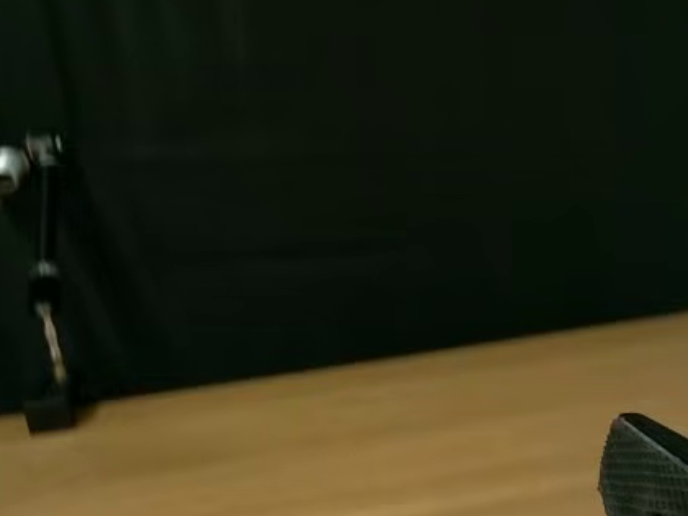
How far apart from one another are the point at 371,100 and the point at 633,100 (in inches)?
11.70

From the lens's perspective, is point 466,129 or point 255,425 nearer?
point 255,425

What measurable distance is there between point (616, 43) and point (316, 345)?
485 millimetres

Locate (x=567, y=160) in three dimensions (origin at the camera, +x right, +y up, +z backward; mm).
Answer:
(255, 112, -744)

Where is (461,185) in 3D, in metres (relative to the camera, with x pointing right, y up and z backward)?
(0.134, 0.084, -0.738)

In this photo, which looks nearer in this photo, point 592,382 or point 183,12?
point 592,382

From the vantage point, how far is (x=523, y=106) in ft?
2.37

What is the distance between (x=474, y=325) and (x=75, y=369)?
0.46 meters

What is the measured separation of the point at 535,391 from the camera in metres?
0.59

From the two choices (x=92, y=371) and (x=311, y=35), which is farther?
(x=92, y=371)

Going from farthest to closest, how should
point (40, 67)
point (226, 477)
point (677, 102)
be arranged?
point (677, 102) > point (40, 67) > point (226, 477)

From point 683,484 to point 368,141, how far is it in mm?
655

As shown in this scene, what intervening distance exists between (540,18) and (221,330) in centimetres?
50.6

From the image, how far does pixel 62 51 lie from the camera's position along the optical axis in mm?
648

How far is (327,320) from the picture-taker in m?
0.77

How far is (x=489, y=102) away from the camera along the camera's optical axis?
717 mm

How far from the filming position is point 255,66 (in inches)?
26.71

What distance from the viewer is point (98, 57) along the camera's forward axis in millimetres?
655

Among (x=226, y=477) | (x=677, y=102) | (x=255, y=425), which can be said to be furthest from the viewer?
(x=677, y=102)

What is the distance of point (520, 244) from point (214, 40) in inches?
16.55

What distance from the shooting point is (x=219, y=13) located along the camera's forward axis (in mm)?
659

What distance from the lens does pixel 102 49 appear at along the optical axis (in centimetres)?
65.4

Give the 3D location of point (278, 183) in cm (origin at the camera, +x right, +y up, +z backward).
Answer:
(-7.5, 8.5, -71.7)
